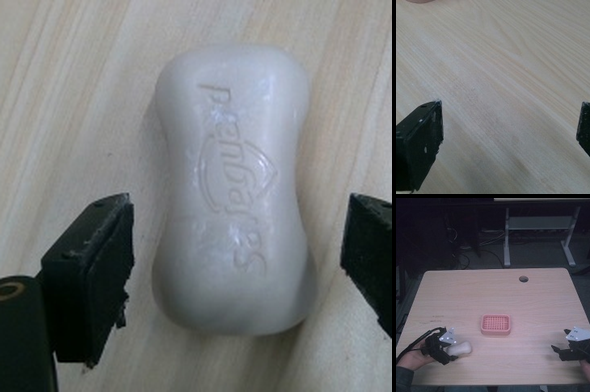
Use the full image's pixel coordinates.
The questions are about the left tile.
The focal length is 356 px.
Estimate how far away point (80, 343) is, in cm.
7.0
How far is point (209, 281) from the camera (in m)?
0.100
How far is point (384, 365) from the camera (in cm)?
12.1
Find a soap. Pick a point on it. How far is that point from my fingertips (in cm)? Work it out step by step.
Where the fingertips would meet: pixel (237, 219), depth ≈ 11.4 cm
Soap: pixel (232, 188), depth ≈ 10.2 cm
Forward = object depth - fingertip depth = 10.2 - 11.4 = -1.2 cm
Right of the fingertips ≈ -0.2 cm
Down from the fingertips ≈ -1.0 cm
Distance = sqrt(forward^2 + right^2 + down^2) = sqrt((-1.2)^2 + (-0.2)^2 + (-1.0)^2) = 1.6 cm
